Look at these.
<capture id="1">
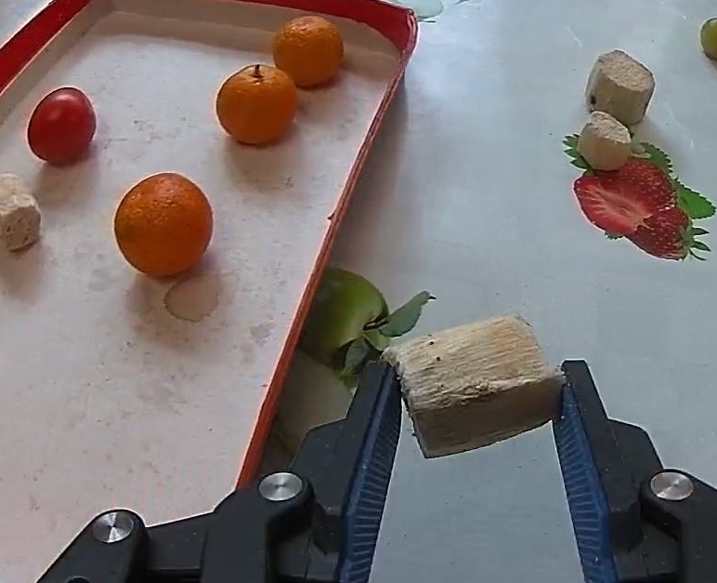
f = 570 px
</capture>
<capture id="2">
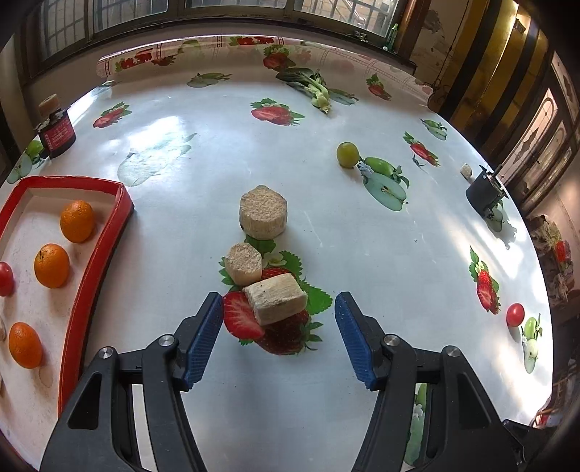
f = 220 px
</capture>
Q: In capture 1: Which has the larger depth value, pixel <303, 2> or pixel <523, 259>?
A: Pixel <303, 2>.
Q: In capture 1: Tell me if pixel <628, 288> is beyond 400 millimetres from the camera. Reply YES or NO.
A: NO.
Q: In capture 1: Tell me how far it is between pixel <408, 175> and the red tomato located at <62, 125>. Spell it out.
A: One hundred fifty-five millimetres.
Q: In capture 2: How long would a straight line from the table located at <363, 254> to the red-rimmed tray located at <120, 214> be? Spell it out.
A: One hundred ninety-six millimetres.
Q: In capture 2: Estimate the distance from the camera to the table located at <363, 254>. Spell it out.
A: One hundred seventy-seven millimetres.
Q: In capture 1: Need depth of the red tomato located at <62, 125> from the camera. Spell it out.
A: Two hundred nineteen millimetres.
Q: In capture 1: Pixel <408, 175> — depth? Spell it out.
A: Two hundred forty millimetres.
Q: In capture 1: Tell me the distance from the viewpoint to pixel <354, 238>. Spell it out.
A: Two hundred twenty-two millimetres.
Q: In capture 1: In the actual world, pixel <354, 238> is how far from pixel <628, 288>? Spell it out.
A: One hundred twelve millimetres.
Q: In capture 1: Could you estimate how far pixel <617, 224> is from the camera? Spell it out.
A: Two hundred thirty millimetres.
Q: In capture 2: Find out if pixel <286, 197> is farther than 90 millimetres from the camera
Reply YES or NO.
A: YES.
